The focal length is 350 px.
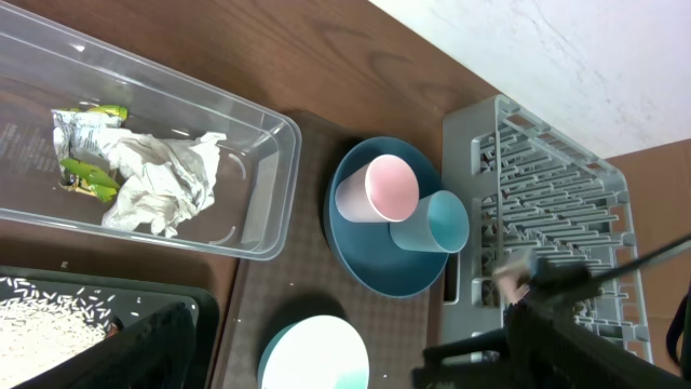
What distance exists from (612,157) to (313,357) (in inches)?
37.80

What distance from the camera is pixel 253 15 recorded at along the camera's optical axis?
0.437 m

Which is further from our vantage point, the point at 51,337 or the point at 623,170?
the point at 623,170

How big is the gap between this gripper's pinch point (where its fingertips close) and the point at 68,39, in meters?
0.284

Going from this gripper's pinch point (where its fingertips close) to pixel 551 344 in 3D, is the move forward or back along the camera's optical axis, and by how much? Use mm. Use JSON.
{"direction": "back", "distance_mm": 24}

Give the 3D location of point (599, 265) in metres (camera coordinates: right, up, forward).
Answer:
(0.534, -0.148, 0.735)

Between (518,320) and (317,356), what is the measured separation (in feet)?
1.158

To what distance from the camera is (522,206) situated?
65.2cm

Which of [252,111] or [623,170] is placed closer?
[252,111]

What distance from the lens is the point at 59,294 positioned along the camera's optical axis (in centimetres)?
28.2

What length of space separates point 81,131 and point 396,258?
1.235ft

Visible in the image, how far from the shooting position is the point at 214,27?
406mm

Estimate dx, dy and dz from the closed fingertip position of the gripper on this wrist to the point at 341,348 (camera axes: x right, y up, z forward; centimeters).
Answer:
(-0.6, -13.4, 28.7)

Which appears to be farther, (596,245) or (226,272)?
(596,245)

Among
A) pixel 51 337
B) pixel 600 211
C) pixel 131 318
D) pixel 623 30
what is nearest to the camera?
pixel 51 337

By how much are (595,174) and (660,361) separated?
0.409m

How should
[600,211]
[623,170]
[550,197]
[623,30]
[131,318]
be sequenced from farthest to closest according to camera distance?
1. [623,170]
2. [600,211]
3. [550,197]
4. [623,30]
5. [131,318]

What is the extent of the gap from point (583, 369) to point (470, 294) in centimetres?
45.1

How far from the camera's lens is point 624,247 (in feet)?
2.428

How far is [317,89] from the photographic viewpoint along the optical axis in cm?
47.3

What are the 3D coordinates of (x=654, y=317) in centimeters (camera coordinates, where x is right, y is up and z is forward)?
(66.9, -26.5, 75.7)

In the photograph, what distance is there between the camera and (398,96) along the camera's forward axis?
55.9cm

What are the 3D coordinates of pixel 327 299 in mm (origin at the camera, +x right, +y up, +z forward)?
(-24, -124, 418)

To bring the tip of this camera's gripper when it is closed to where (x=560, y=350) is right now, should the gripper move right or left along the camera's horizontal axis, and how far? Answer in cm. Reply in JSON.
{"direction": "right", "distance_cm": 4.3}

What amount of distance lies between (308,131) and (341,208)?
108 millimetres

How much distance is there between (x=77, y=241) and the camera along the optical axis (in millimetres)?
297

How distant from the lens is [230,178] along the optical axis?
0.382 m
